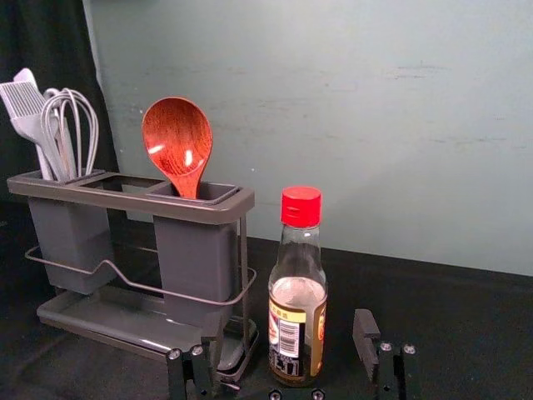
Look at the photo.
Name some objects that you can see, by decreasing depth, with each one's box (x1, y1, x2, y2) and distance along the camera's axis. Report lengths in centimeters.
- gray spatula: [13, 68, 53, 180]; 32.0 cm
- red wooden spoon: [142, 98, 212, 198]; 28.8 cm
- gray utensil holder rack: [7, 171, 258, 382]; 26.4 cm
- glass bottle with red cap: [269, 187, 327, 386]; 24.5 cm

